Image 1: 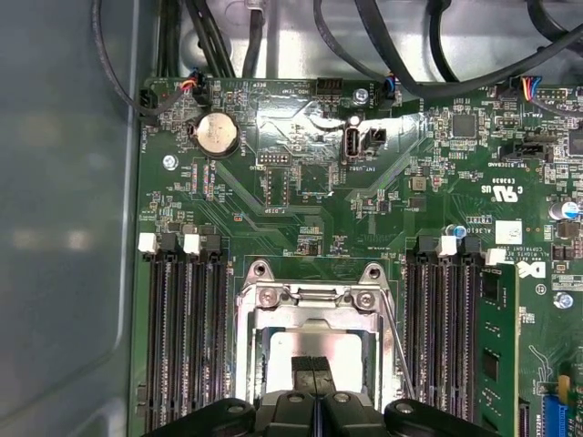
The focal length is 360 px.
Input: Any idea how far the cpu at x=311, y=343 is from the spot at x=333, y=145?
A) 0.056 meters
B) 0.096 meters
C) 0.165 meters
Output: B
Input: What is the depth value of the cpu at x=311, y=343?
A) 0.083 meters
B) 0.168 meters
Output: B
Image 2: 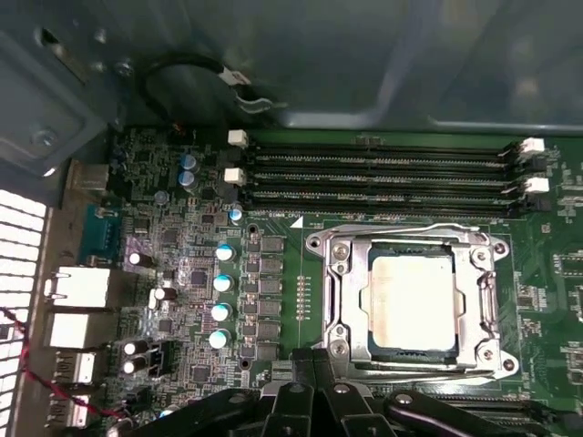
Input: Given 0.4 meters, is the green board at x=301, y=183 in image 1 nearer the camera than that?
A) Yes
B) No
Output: A
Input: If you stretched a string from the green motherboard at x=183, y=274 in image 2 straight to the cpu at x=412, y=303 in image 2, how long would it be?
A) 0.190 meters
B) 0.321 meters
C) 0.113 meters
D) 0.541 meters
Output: C
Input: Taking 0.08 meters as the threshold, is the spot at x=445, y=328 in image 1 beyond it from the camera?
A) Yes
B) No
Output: A
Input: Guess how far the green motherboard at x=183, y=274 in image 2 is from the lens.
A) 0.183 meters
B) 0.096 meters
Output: A
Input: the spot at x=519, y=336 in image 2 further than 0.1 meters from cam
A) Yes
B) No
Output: A
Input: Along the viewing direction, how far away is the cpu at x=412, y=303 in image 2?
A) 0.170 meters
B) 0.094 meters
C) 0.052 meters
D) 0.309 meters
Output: A
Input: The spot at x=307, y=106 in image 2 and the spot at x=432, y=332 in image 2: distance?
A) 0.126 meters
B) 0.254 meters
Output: A
